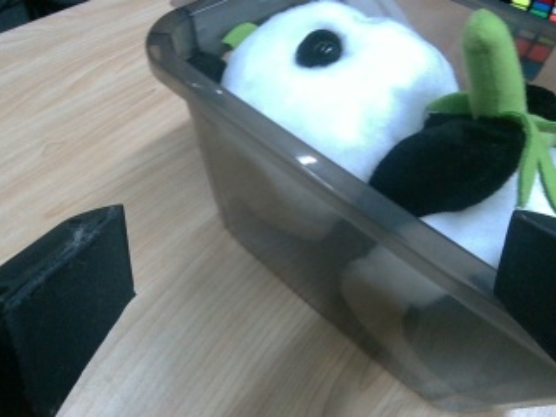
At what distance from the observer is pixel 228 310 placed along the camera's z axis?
224mm

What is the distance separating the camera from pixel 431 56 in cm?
17.3

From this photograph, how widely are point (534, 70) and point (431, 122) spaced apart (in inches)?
3.25

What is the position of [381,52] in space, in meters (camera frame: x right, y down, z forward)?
(0.045, -0.068, 0.164)

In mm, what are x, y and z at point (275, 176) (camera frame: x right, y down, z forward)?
(-1, -13, 158)

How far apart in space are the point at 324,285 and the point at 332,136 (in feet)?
0.27

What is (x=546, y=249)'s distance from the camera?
7.5 centimetres

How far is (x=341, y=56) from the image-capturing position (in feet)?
0.54

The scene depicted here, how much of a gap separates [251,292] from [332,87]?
0.13 meters

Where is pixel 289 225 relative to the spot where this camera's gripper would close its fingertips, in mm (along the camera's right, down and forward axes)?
(-4, 0, 66)

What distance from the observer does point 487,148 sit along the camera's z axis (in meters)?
0.13

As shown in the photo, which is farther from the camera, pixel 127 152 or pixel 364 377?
pixel 127 152

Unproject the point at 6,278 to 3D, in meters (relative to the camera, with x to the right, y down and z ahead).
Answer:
(-0.044, 0.011, 0.060)

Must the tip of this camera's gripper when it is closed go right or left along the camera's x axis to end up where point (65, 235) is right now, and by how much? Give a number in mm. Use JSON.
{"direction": "left", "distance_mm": 52}

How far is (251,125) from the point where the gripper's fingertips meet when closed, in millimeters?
45

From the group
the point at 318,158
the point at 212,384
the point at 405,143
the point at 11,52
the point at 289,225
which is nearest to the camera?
the point at 318,158

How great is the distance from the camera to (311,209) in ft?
0.51

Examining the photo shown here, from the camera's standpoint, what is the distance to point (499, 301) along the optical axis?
9.0 centimetres

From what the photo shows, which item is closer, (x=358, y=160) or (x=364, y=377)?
(x=358, y=160)

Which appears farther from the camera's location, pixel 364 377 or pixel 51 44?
pixel 51 44

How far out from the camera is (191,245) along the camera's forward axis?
250mm

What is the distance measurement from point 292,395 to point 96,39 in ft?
1.29

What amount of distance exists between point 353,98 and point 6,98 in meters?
0.33

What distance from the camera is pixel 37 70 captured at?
0.36 meters

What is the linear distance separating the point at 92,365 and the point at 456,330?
0.597ft

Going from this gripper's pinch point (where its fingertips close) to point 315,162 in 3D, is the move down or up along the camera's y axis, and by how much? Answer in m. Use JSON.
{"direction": "up", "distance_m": 0.023}

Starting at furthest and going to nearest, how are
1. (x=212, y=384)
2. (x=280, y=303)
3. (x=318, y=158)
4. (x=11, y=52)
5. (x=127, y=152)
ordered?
(x=11, y=52), (x=127, y=152), (x=280, y=303), (x=212, y=384), (x=318, y=158)
